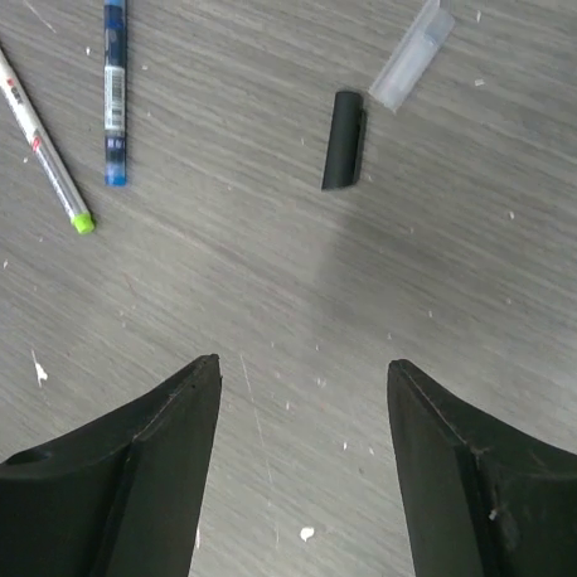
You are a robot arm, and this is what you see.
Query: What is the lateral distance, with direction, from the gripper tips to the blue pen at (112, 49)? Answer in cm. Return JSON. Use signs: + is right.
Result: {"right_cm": -9.4}
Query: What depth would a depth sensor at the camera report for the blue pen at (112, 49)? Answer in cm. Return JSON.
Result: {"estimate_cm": 23.9}
